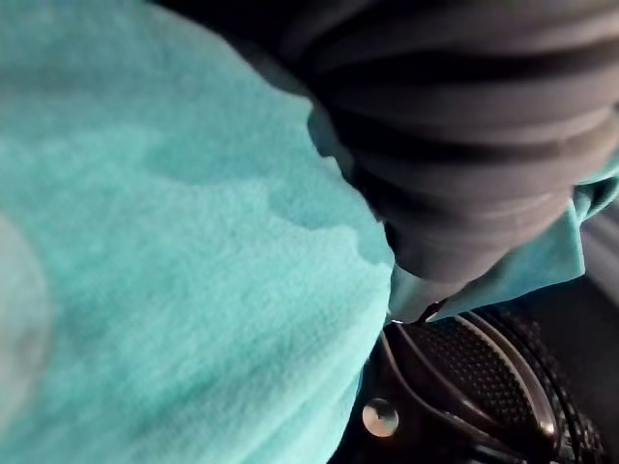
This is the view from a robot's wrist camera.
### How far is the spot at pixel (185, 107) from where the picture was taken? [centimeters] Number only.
5.4

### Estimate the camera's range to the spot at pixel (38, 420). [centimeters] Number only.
4.0

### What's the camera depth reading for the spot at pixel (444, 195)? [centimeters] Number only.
6.7

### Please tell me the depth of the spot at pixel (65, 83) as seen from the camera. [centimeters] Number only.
4.3

